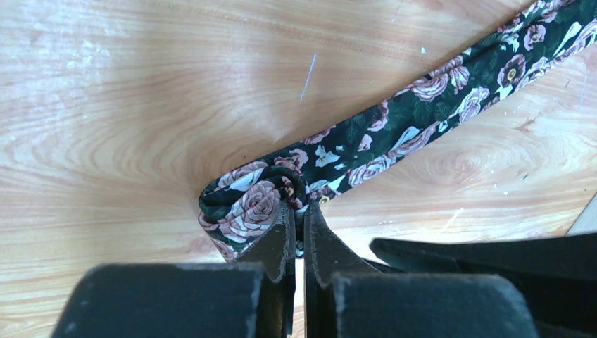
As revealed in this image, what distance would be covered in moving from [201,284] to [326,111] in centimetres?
13.6

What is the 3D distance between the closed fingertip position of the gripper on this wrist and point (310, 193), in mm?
21

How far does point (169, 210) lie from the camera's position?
0.147 meters

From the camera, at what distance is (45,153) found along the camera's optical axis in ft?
0.376

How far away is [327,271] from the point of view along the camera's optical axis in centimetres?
7.1

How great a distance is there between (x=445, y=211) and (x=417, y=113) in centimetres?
12.0

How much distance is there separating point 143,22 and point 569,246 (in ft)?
0.560

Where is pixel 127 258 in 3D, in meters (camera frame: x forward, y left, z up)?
(0.150, 0.088, -0.043)

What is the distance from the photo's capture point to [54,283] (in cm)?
14.0

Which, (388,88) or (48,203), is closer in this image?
(48,203)

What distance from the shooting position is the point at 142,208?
141mm

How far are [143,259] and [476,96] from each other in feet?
0.705

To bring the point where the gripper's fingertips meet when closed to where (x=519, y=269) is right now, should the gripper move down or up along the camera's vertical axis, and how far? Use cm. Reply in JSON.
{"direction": "down", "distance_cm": 1.8}

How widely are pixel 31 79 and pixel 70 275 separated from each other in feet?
0.297

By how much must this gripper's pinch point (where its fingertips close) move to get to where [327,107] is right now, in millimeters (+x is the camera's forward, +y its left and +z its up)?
(9, -13, 51)

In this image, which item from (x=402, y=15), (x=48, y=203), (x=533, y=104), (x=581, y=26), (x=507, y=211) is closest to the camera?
(x=48, y=203)

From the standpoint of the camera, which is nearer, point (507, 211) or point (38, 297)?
point (38, 297)

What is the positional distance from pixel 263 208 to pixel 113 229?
70 mm

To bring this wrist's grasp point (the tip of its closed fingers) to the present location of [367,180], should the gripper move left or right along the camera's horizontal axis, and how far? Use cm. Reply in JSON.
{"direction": "right", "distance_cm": 4.2}

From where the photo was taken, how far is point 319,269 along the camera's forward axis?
0.236 feet

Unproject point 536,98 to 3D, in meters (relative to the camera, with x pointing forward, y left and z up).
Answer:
(0.236, -0.183, 0.057)

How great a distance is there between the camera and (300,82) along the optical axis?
0.145 meters

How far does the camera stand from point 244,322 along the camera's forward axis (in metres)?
0.031

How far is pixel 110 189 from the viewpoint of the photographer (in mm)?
131

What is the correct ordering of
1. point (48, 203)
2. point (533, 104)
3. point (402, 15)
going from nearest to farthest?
1. point (48, 203)
2. point (402, 15)
3. point (533, 104)

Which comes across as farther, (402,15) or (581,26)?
(581,26)

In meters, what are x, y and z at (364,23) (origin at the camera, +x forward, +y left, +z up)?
(0.145, -0.029, 0.071)
